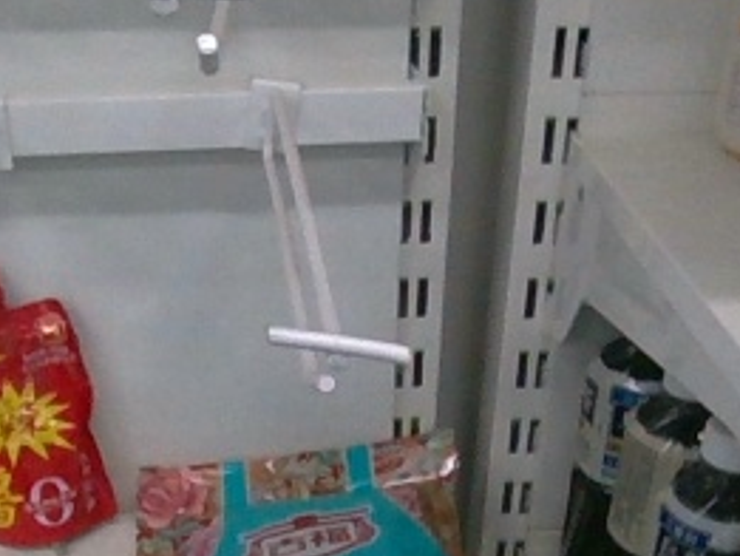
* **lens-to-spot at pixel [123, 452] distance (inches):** 27.6
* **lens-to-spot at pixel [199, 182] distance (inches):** 24.9
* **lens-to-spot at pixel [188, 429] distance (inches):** 27.7
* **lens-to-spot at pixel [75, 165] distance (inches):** 24.3
